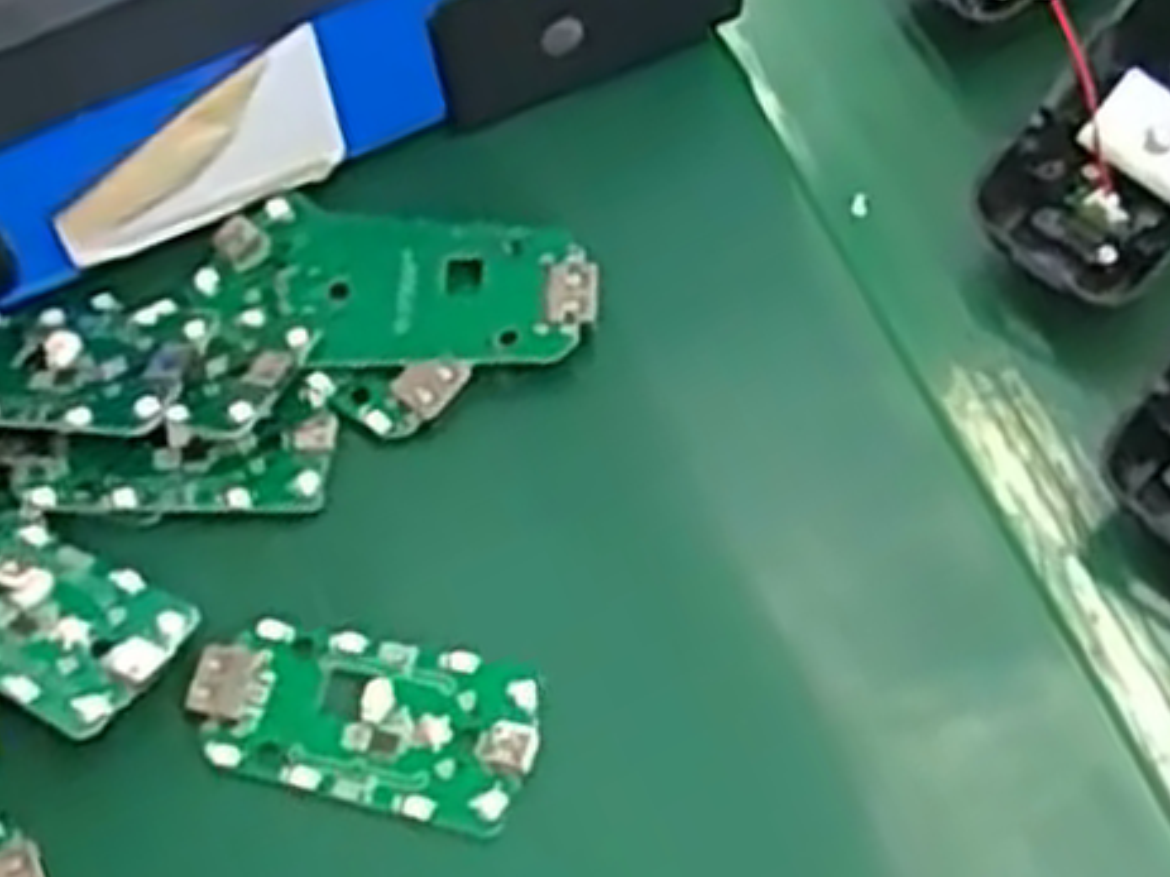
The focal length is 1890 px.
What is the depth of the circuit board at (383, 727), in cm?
34.9
